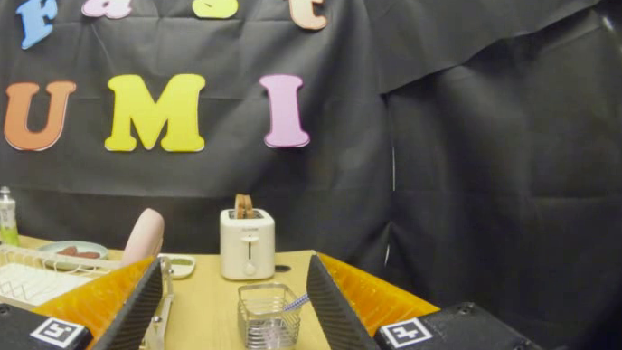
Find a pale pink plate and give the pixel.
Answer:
(146, 237)

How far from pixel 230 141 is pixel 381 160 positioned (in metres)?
0.557

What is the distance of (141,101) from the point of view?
0.813 metres

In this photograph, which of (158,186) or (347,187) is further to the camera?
(347,187)

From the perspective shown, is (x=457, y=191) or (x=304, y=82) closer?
(x=457, y=191)

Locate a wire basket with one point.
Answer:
(269, 319)

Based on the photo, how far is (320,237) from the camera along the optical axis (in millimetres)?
1045

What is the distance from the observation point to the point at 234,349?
12.76 inches

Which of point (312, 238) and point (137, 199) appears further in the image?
point (312, 238)

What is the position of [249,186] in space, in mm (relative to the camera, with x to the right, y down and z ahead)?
(-200, 46, 949)

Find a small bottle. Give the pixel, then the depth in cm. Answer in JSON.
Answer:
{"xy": [6, 215], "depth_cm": 42.2}

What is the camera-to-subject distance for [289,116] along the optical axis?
1007mm

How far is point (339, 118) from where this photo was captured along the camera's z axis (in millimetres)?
1073

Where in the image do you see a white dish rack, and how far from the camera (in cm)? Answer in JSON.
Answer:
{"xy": [14, 277], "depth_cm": 30.5}

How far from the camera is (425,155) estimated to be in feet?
3.016

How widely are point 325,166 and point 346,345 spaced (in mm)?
978

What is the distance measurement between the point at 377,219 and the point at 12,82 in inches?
60.81

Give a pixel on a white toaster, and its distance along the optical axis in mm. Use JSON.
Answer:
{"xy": [248, 244], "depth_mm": 603}

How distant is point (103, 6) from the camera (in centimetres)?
72.7

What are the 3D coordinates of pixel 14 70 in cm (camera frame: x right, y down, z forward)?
(-108.3, -43.8, 58.2)

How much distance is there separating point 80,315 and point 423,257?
3.251 feet

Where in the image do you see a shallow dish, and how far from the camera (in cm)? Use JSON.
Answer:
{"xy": [73, 250], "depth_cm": 57.1}

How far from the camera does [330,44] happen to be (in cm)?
105.1
